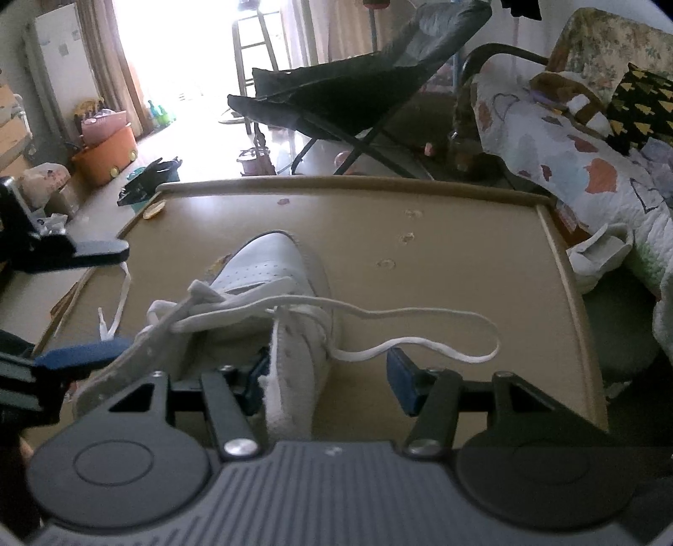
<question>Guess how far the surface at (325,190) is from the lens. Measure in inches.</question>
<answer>12.9 in</answer>
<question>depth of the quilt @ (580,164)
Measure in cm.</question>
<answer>52.0 cm</answer>
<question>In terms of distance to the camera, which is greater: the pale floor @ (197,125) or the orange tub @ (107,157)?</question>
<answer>The pale floor</answer>
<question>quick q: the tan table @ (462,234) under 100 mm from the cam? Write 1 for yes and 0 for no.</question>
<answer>0</answer>
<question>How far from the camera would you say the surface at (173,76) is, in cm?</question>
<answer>246.7 cm</answer>
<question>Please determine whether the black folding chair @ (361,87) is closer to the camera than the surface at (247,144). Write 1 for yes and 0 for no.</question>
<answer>1</answer>
